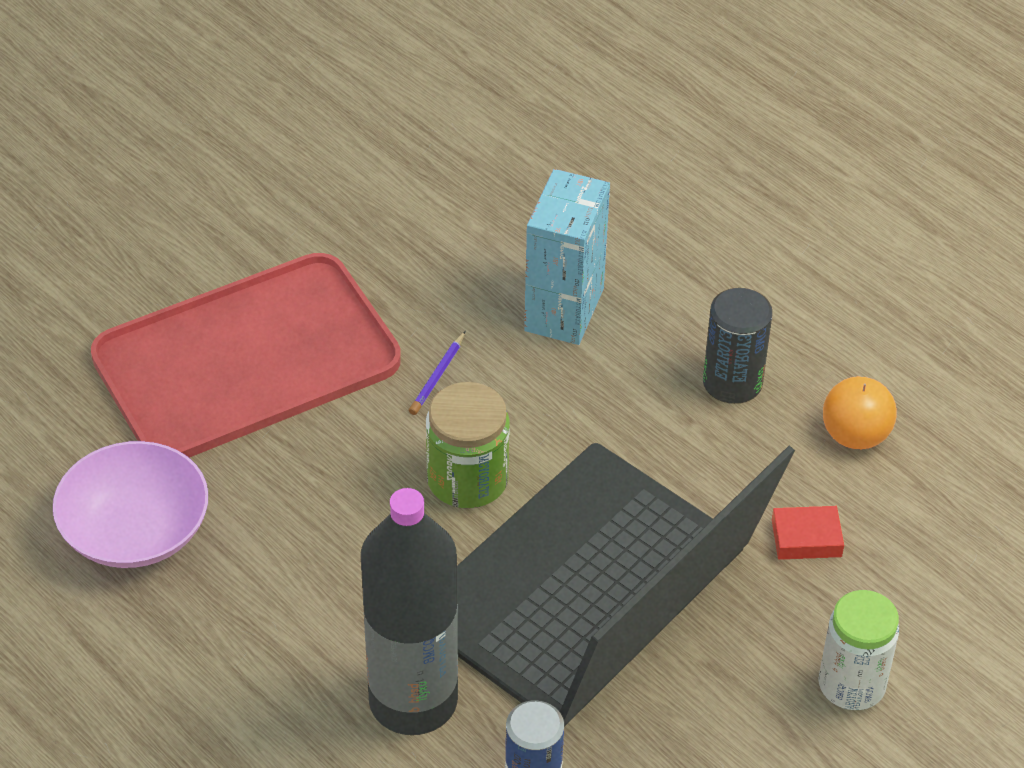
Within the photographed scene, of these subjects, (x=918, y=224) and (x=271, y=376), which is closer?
(x=271, y=376)

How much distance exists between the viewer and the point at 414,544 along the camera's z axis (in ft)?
7.10

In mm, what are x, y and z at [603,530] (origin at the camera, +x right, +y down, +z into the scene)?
(95, 152, 2506)

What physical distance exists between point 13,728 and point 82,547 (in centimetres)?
21.1

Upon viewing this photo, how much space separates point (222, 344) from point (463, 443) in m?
0.37

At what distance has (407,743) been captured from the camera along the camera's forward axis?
7.705 feet

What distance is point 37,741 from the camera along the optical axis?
2345mm

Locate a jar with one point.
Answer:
(859, 650)

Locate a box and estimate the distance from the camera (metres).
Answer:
[566, 256], 2.594 metres

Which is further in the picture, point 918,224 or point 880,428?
point 918,224

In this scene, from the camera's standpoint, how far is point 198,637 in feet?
7.96

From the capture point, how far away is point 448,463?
248.3 centimetres

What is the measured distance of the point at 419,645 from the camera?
2242mm

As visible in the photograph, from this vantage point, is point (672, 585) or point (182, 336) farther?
point (182, 336)

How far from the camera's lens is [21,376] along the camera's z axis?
2652mm

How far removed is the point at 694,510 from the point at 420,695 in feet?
1.28

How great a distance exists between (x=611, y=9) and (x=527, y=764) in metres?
1.19

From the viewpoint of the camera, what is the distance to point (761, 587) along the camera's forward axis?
2477mm

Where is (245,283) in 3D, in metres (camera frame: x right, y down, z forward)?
(-0.301, -0.113, 2.734)
